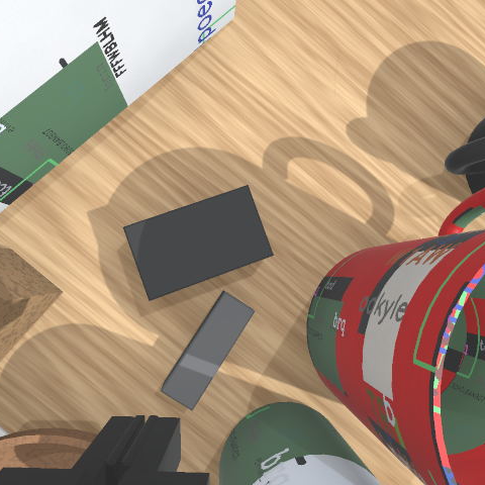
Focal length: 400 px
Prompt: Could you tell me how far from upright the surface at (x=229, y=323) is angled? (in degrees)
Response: 90°

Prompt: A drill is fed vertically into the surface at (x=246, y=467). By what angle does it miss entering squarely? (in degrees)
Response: 90°

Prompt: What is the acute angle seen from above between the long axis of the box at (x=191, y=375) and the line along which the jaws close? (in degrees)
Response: 58°

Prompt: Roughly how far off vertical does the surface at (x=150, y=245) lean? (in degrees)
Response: 90°

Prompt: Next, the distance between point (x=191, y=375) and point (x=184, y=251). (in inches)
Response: 2 inches

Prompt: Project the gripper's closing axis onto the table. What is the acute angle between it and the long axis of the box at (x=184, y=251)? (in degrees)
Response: 21°

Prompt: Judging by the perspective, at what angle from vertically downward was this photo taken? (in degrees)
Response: 7°

